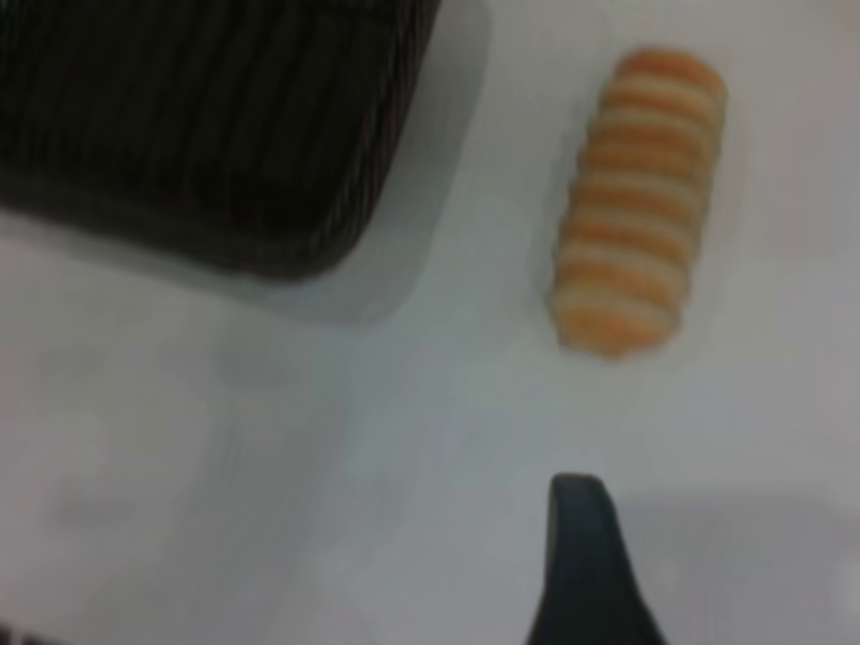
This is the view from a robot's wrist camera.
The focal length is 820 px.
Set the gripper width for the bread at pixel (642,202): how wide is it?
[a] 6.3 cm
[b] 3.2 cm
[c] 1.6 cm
a
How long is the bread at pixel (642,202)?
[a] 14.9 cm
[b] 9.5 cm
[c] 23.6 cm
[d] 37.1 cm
a
